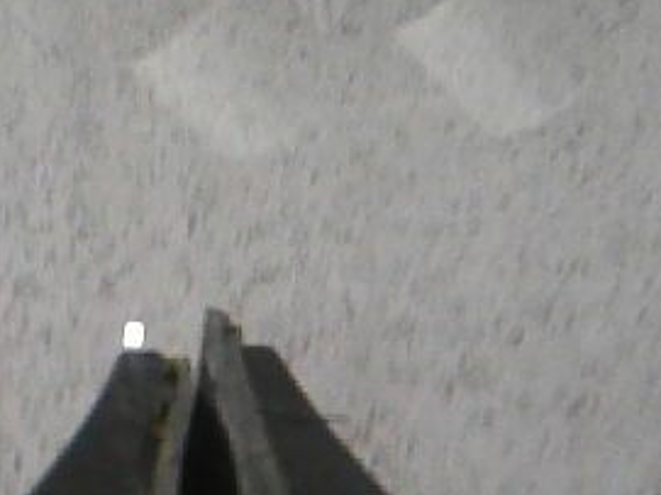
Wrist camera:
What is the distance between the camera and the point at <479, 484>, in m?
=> 0.210 meters.
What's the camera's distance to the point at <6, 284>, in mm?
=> 260 millimeters.
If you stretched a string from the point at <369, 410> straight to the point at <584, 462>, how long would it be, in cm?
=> 3.8 centimeters.
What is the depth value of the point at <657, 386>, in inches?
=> 9.2 inches.
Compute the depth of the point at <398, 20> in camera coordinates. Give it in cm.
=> 39.0 centimeters.
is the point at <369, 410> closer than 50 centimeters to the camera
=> Yes.
